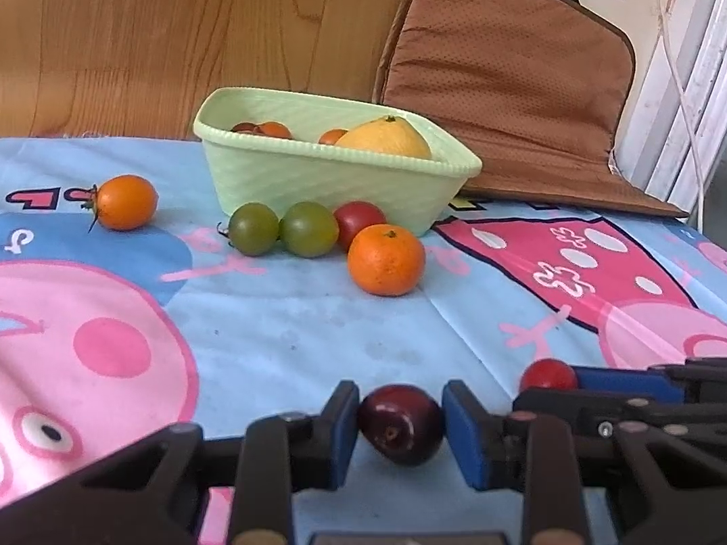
what move in the camera's directions, left/right, up/down and forward/back, gets the tangerine at (386,259) to where the light green basket at (328,172) is? (in mm) -> 33mm left / 48mm up / 29mm forward.
To reach the yellow citrus in this image, which way should the tangerine go vertically? -> Up.
Hey, can you tell me whether the orange tomato at (125,202) is closer to the camera or farther from it than the dark red cherry tomato at (400,433)? -> Farther.
